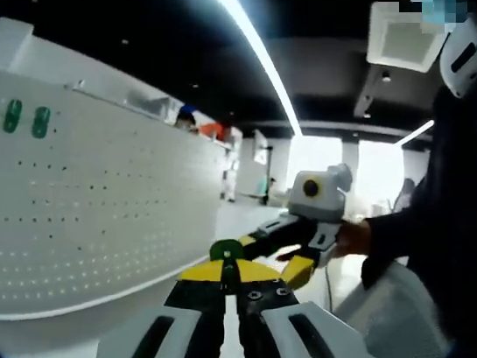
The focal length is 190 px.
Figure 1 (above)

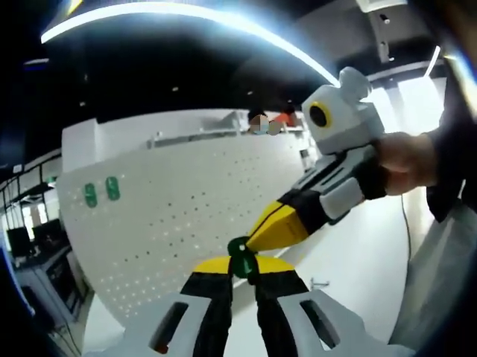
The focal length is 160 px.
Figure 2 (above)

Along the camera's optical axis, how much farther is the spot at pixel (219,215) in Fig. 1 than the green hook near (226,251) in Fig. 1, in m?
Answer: 1.15 meters
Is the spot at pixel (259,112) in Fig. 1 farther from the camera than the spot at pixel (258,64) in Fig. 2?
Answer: yes
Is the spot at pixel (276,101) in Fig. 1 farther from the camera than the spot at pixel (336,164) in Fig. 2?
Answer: yes
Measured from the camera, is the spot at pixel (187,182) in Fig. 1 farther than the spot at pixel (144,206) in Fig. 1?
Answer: yes
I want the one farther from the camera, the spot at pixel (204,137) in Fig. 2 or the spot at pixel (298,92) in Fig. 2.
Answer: the spot at pixel (298,92) in Fig. 2
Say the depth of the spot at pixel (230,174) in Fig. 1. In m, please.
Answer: 4.88 meters
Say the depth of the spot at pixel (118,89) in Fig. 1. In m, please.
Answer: 2.09 meters
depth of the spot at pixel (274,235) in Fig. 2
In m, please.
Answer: 0.11 meters
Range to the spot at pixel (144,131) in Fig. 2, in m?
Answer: 2.23 meters
